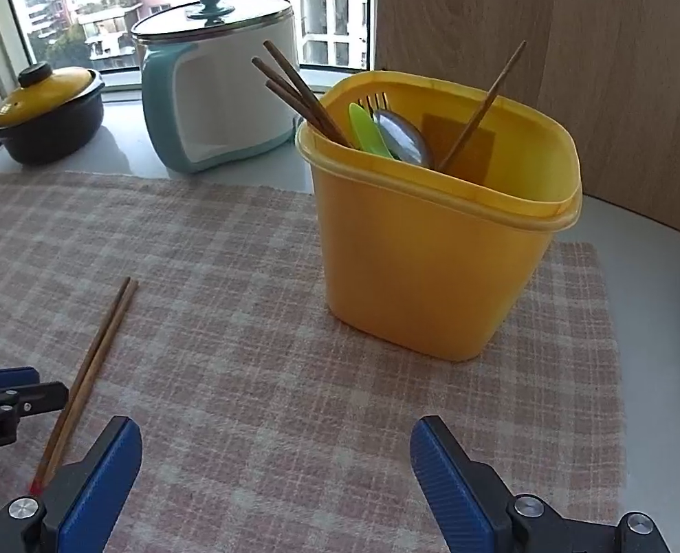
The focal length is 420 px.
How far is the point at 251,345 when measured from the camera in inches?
10.82

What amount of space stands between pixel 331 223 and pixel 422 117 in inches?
4.12

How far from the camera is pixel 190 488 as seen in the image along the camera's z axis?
207mm

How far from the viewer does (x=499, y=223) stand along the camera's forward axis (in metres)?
0.17

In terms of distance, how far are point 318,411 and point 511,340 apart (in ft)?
0.48

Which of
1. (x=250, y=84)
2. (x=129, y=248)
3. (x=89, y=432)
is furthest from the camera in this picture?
(x=250, y=84)

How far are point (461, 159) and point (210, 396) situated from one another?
226mm

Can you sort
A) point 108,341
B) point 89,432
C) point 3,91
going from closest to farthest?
1. point 89,432
2. point 108,341
3. point 3,91

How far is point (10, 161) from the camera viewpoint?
0.46 metres

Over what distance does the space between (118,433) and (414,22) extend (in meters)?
0.42

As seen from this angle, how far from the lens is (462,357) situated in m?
0.26

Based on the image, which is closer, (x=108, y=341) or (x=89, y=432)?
(x=89, y=432)

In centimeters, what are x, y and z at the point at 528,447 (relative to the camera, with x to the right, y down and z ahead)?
(12.1, 10.2, 23.0)

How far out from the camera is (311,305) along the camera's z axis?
0.30 meters

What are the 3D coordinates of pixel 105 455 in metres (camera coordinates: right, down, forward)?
(-0.056, 0.043, 0.084)

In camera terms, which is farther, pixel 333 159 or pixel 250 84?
pixel 250 84

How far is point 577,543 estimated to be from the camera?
0.07 m

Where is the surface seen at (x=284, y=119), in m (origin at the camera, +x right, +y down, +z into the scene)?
(-0.053, -0.164, 0.418)

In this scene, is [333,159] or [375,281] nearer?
[333,159]

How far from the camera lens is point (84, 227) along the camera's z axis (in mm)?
351

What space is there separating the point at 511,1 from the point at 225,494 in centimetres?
46.5

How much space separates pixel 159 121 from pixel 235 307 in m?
0.18

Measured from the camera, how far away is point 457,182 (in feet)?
0.54
